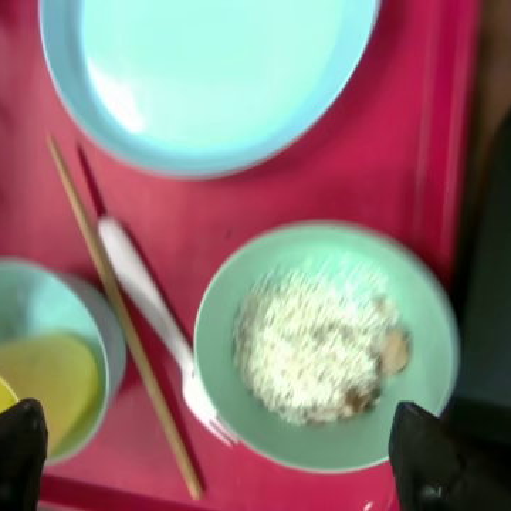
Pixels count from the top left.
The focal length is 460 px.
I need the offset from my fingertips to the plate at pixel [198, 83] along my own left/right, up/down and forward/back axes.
0.5 inches to the left, then 2.0 inches up, then 8.1 inches forward.
